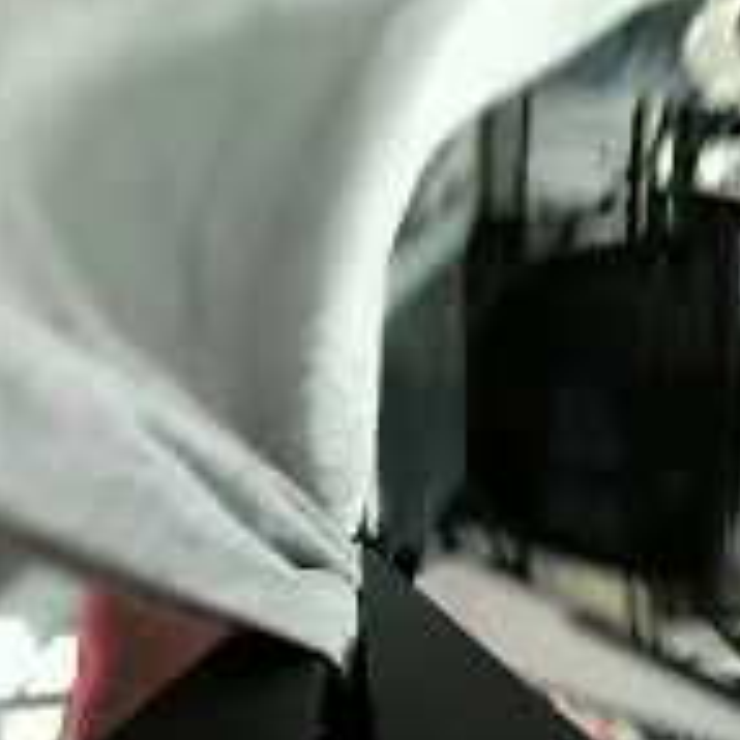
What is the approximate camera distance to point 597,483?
1.741 m

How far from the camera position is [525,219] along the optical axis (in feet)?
6.711

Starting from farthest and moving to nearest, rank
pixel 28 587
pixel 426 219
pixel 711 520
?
pixel 711 520
pixel 426 219
pixel 28 587

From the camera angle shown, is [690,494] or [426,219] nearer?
[426,219]

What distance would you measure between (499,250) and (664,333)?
0.286 m

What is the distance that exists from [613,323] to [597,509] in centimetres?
26.2

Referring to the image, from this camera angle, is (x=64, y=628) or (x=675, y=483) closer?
(x=64, y=628)

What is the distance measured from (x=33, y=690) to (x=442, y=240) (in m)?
0.688

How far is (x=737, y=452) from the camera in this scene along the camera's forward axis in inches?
65.44

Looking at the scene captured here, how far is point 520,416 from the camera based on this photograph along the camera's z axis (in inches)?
70.81

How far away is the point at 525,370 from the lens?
5.913ft

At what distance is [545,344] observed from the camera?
1793mm

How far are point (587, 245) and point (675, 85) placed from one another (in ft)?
2.327

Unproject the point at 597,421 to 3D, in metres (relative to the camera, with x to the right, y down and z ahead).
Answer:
(0.319, 0.073, 1.749)

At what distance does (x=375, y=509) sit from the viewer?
1032 mm

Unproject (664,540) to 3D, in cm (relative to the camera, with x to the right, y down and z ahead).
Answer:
(40.0, 23.2, 168.9)

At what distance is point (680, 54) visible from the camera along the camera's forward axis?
2.315 m

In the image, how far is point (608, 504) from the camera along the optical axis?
173.1 cm

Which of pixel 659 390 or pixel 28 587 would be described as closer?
pixel 28 587

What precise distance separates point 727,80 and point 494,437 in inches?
36.81

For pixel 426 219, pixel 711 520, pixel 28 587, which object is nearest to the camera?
pixel 28 587

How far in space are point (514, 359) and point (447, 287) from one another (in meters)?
0.617

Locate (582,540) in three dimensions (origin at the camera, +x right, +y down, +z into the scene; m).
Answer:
(0.297, 0.240, 1.744)
